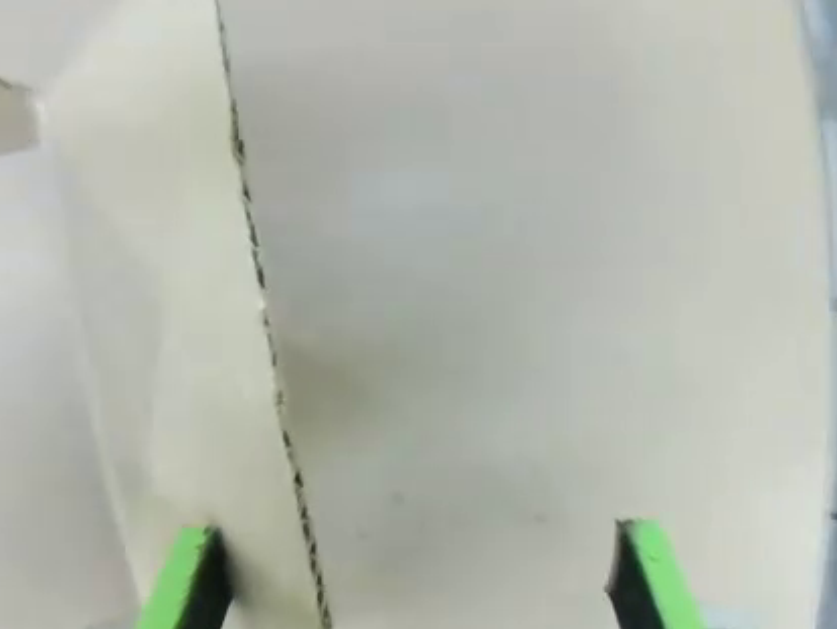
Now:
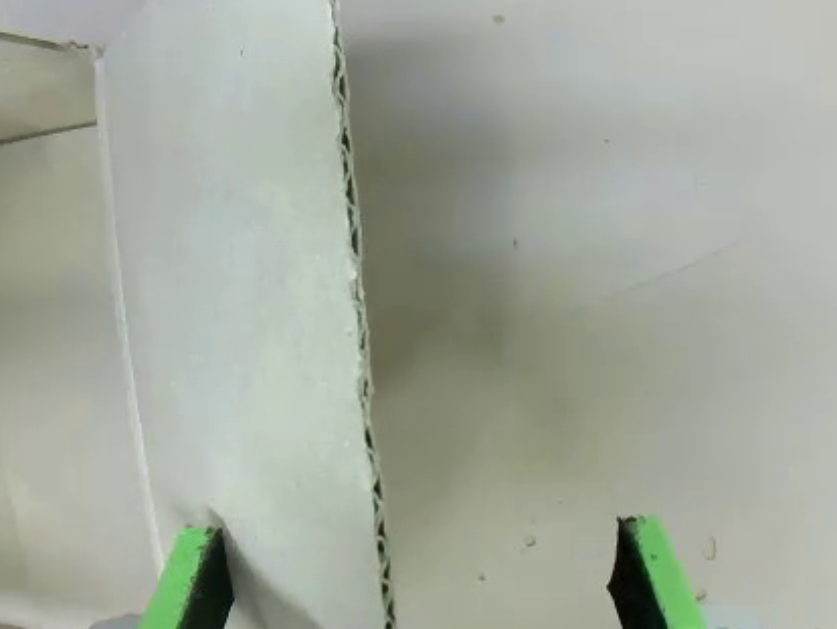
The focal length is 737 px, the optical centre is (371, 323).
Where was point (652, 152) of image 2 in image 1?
[482, 174]
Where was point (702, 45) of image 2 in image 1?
[518, 84]
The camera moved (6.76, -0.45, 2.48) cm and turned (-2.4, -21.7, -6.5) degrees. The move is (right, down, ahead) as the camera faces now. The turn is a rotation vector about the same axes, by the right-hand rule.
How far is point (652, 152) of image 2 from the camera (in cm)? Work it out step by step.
Match in image 1: (482, 174)
Lens distortion: too large to triangulate
Depth ≈ 24.2 cm
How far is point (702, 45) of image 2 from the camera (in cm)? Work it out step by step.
Match in image 1: (518, 84)
Lens distortion: too large to triangulate
Depth ≈ 23.1 cm
